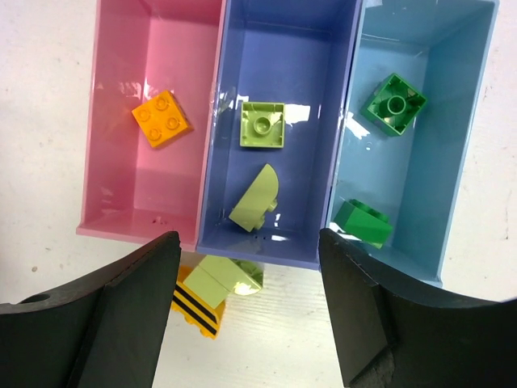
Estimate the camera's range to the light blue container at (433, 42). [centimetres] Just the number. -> 22.9
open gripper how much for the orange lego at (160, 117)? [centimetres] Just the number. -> 3.3
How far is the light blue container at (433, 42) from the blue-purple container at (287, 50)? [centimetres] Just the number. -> 10.5
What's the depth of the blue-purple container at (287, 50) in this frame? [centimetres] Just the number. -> 24.5
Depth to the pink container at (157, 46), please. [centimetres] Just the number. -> 24.8
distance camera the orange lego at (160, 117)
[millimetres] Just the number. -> 235
